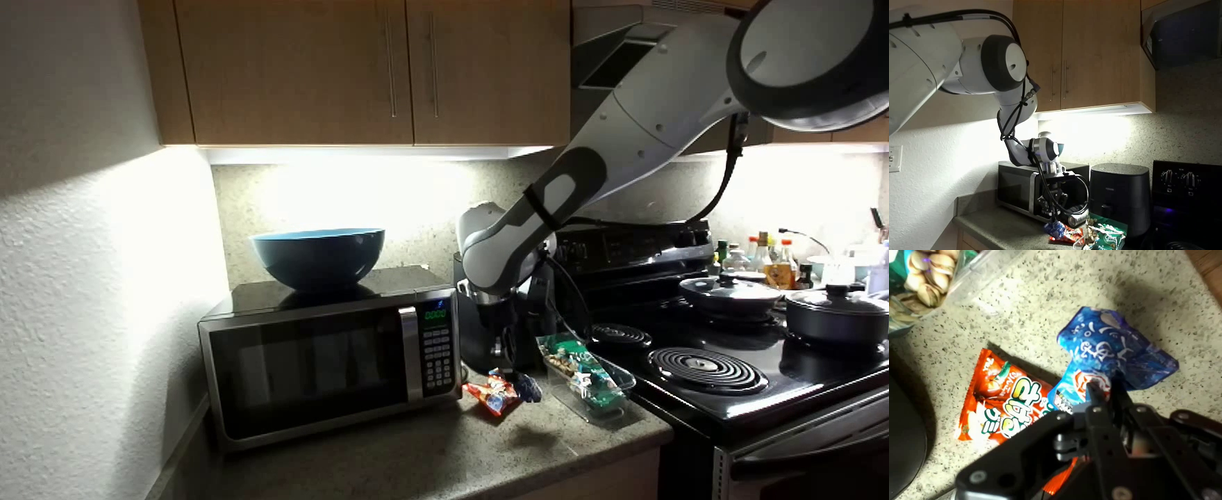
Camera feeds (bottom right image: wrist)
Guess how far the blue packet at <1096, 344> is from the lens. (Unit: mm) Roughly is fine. ~163mm.
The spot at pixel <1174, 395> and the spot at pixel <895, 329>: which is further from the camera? The spot at pixel <1174, 395>.
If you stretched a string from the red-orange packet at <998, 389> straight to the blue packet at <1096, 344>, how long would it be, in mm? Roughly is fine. ~137mm.
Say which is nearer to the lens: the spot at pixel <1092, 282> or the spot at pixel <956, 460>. The spot at pixel <1092, 282>.
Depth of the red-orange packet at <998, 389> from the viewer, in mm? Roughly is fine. ~264mm.
